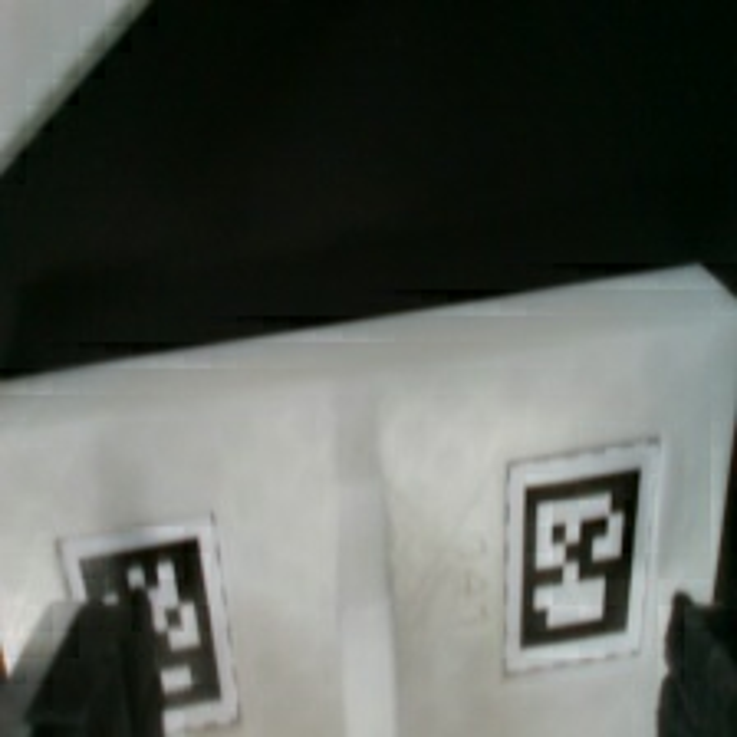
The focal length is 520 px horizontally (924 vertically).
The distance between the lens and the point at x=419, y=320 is 0.089 metres.
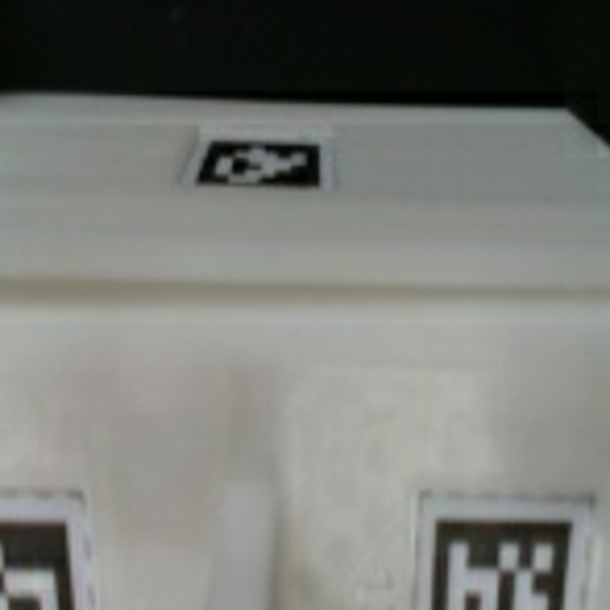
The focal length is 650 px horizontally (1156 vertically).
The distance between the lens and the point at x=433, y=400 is 0.092 metres.
